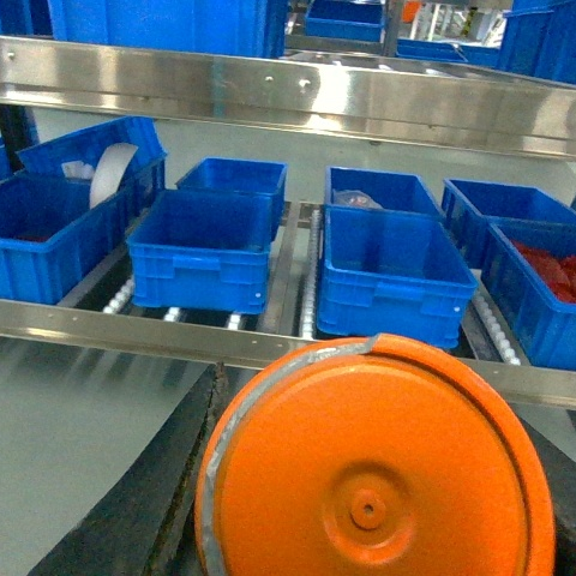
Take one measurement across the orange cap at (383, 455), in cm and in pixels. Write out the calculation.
Real span ≈ 4.5 cm
Opposite edges: (203, 455), (538, 455)
Span in the image = 538 - 203 = 335 px
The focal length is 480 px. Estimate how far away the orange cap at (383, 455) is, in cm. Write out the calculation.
Distance from the camera = focal length * real span / span in the image = 480 * 4.5 / 335 = 6.4 cm
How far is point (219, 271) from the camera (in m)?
1.091
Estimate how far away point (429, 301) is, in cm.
103.0
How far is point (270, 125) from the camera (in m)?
0.754
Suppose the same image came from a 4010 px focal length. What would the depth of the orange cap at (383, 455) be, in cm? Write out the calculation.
Distance from the camera = focal length * real span / span in the image = 4010 * 4.5 / 335 = 53.9 cm
